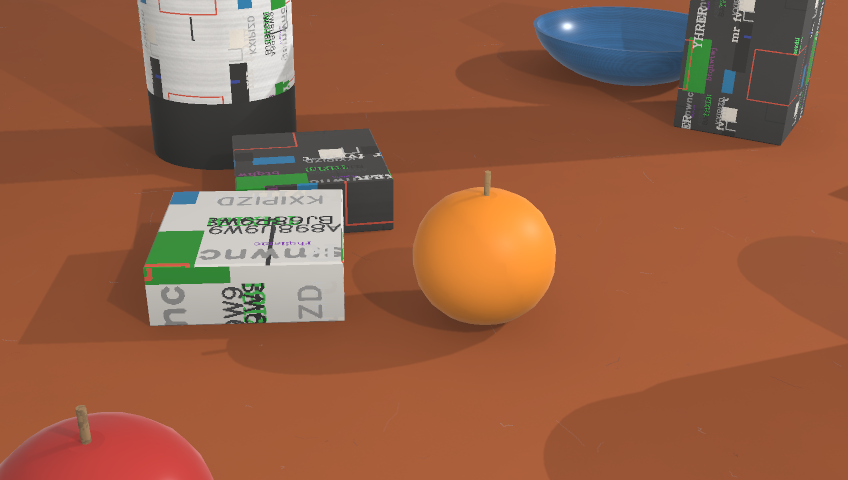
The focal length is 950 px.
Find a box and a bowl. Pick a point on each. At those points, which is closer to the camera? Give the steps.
Box: pixel (321, 170), depth ≈ 48.4 cm
Bowl: pixel (616, 35), depth ≈ 80.9 cm
Depths: 48.4 < 80.9
Closer: box
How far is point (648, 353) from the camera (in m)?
0.386
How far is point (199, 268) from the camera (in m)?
0.388
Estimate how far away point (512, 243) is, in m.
0.374
